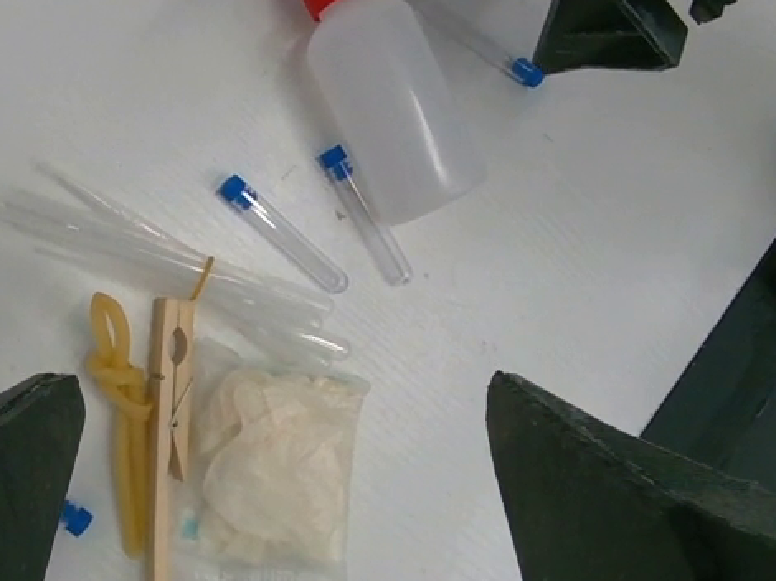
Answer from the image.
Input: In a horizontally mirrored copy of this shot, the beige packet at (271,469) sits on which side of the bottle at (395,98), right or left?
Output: Right
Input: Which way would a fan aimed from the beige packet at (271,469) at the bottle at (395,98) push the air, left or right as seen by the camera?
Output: Right
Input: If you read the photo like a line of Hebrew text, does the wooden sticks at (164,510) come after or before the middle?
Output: After
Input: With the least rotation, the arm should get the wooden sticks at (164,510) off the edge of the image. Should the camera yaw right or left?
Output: Right
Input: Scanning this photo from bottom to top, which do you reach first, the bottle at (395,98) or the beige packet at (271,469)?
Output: The beige packet
